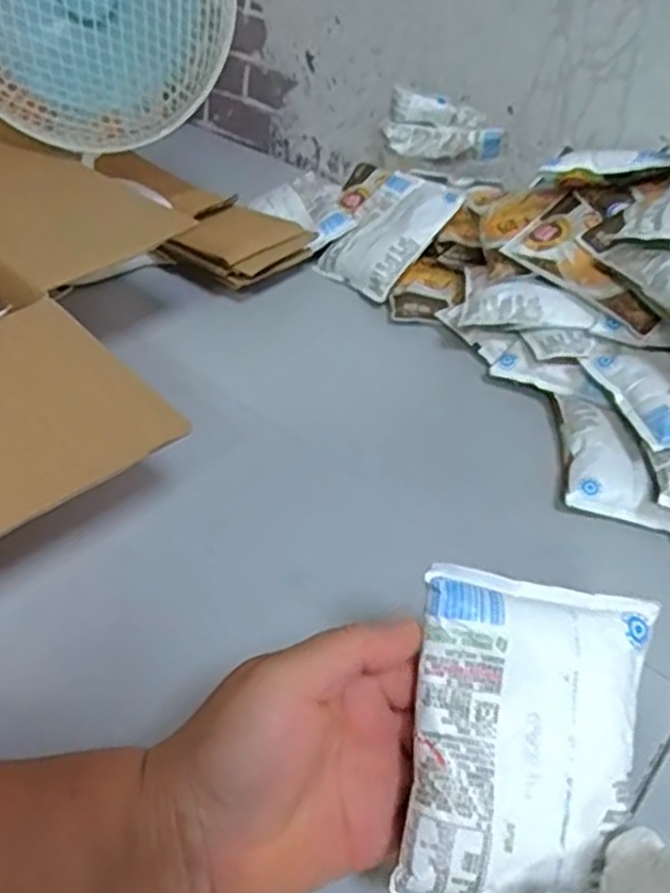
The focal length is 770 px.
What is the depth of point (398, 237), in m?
0.699
